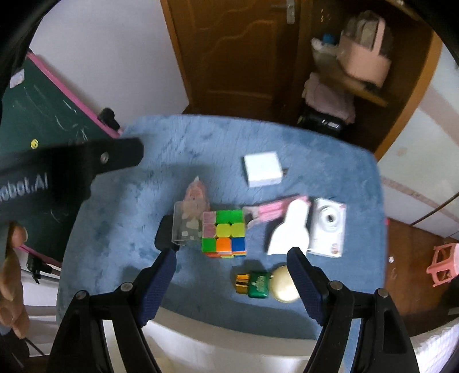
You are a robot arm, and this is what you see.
Does the square box @ x=262, y=169 fit in 10cm of space side to side?
A) Yes
B) No
A
Seen from the camera, which is farther off, the fuzzy blue mat @ x=120, y=229 or the small bottle @ x=258, y=283?
A) the small bottle
B) the fuzzy blue mat
B
Need the farther of the square box @ x=262, y=169 and the puzzle cube @ x=224, y=234 from the camera.
A) the puzzle cube
B) the square box
B
